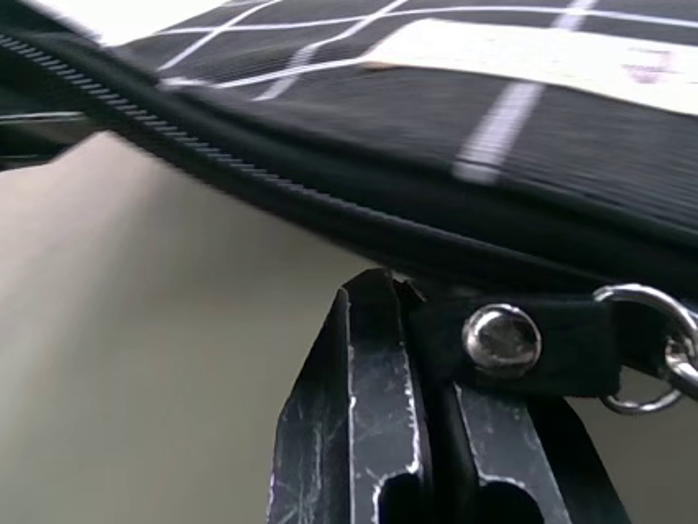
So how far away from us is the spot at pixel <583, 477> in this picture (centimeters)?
Around 6.2 cm.

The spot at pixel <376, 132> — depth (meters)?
Close to 0.079 m.

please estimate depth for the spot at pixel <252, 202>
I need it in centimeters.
I'd say 8.6 cm.

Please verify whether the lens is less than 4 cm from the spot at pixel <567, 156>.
No

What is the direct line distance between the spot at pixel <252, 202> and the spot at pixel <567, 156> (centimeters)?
That's roughly 4.0 cm.

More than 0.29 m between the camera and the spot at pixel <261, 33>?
No

